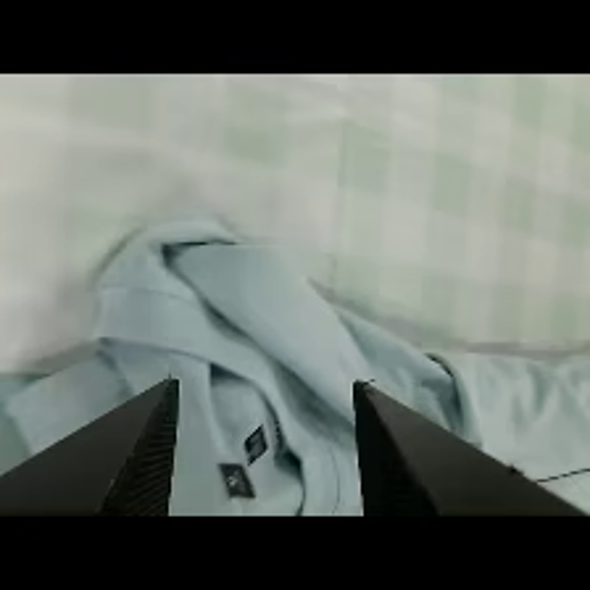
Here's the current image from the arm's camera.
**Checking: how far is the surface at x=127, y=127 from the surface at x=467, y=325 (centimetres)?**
27.3 centimetres

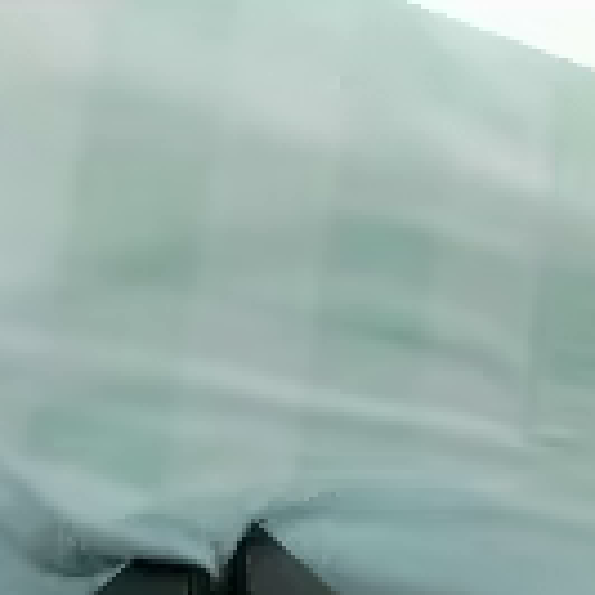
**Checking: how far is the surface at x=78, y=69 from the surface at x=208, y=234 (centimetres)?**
5.8 centimetres

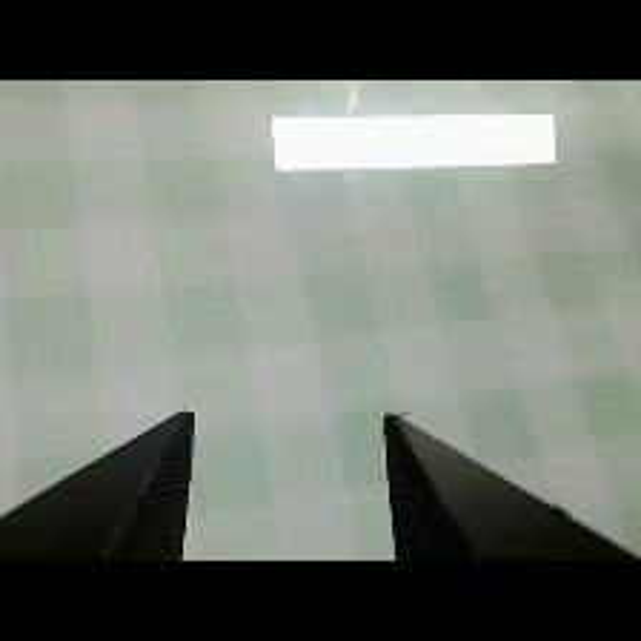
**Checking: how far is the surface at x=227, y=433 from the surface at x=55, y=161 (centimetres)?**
17.1 centimetres

